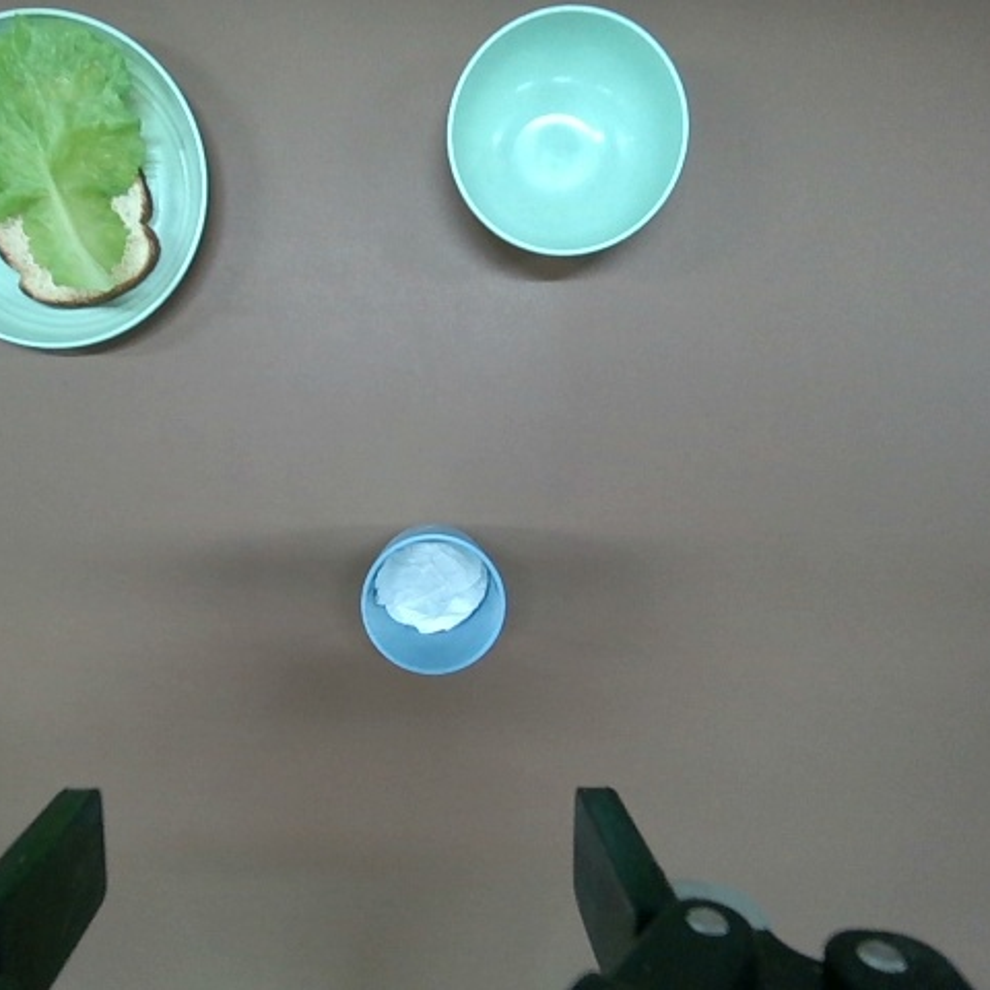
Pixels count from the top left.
(1) Measure the sideways offset of the pale green bowl located at (x=566, y=135) from the jaws. Give it in cm.
Solution: It comes to 11.6 cm right.
(2) Going 20 cm along the direction the fingers point: short of the sky-blue cup located at (x=415, y=650) still? (Y/N)
Solution: Y.
(3) How much distance separates the camera from the pale green bowl located at (x=566, y=135) in cm?
Solution: I'd estimate 48.8 cm.
(4) Which direction and how far sideways to align the fingertips with the sky-blue cup located at (x=415, y=650) in cm?
Solution: Approximately 2.4 cm right.
(5) how far up or down should you move the gripper, in its own frame, to line up on the pale green bowl located at (x=566, y=135) in cm?
Solution: Should be 25.9 cm up.
